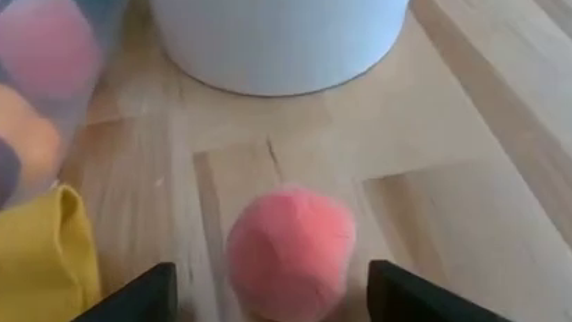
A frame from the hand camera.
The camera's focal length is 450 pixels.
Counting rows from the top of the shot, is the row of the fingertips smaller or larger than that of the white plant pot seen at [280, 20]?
The row number is larger for the fingertips.
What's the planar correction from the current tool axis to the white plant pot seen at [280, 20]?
The gripper should go 0.2 cm right and 5.9 cm up.
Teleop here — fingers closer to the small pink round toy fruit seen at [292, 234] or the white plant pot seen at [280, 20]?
My pick is the small pink round toy fruit.
